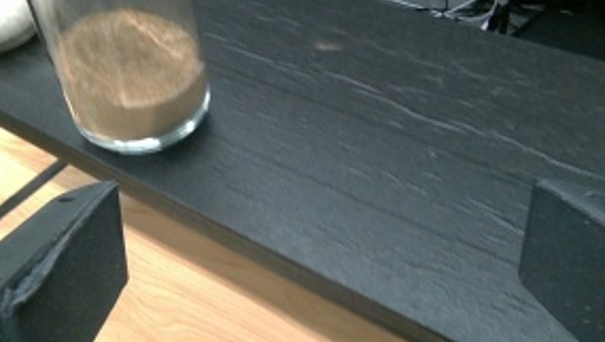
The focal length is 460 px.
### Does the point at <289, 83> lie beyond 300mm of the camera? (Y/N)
N

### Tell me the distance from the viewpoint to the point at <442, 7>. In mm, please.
2097mm

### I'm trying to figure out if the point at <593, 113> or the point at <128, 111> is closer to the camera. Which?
the point at <128, 111>

